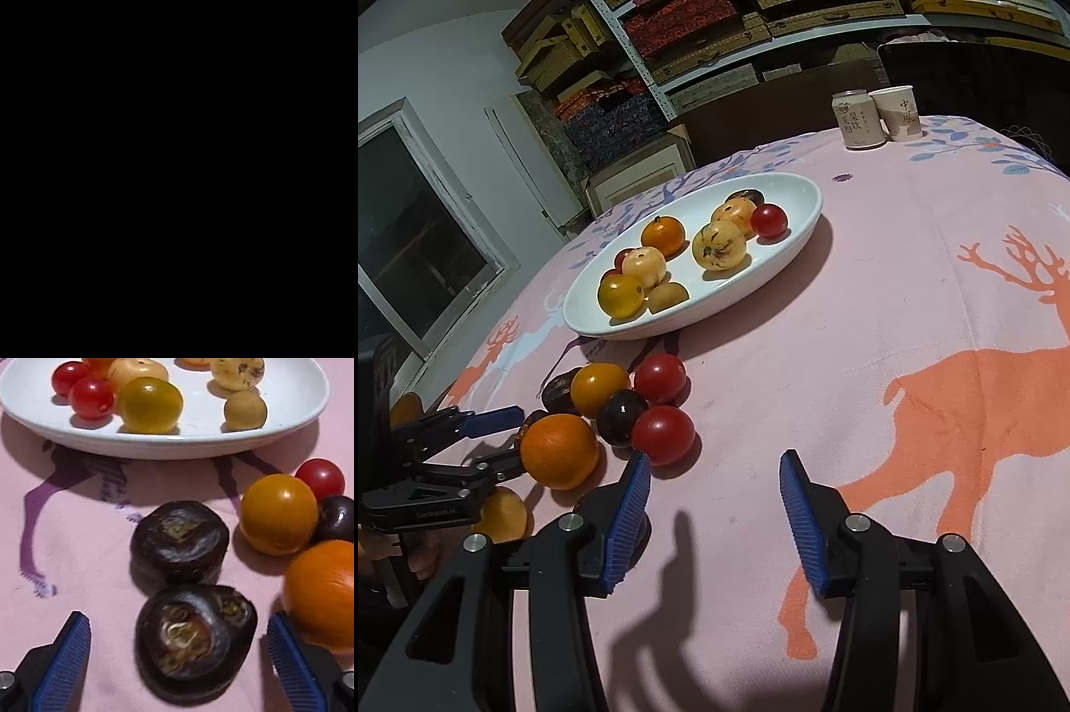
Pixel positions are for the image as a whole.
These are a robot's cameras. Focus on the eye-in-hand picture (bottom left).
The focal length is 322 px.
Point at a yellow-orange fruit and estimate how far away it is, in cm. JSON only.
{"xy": [278, 513], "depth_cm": 12.9}
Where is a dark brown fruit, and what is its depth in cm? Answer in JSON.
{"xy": [195, 637], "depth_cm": 10.3}
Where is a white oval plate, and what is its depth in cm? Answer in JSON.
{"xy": [291, 423], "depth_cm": 15.8}
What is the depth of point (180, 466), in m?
0.186
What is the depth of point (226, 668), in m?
0.102
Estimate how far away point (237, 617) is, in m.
0.108
